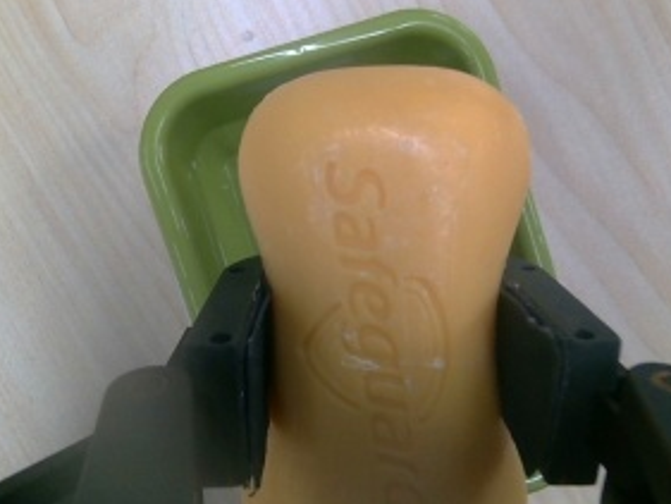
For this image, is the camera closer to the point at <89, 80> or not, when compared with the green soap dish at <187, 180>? nope
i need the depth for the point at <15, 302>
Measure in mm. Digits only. 158
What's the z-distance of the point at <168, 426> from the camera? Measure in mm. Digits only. 60
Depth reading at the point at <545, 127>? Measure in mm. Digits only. 170
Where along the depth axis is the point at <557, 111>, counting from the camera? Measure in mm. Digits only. 170
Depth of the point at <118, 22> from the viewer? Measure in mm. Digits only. 160
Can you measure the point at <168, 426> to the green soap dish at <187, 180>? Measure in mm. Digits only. 86
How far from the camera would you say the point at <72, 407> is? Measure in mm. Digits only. 159
